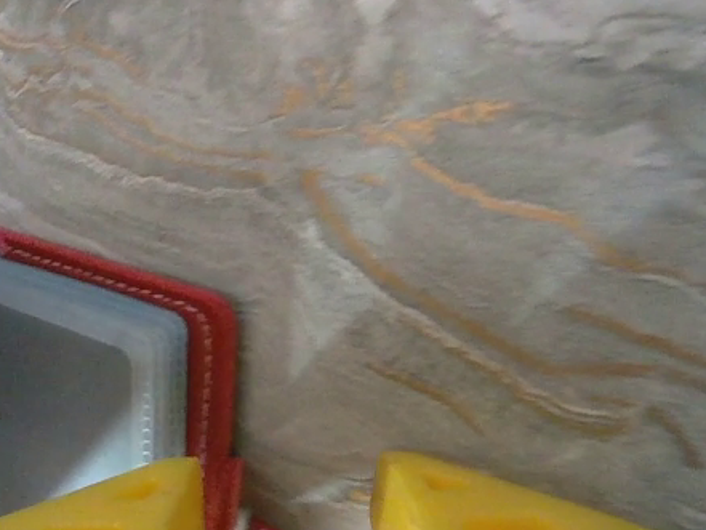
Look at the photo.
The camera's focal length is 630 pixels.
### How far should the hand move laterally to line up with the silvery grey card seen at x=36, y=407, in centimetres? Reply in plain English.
4.8 centimetres to the left to line up with the silvery grey card seen at x=36, y=407.

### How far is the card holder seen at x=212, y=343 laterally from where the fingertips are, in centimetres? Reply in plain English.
1.3 centimetres to the left, more or less.

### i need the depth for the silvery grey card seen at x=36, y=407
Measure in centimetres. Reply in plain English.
The silvery grey card seen at x=36, y=407 sits about 11.7 centimetres away.

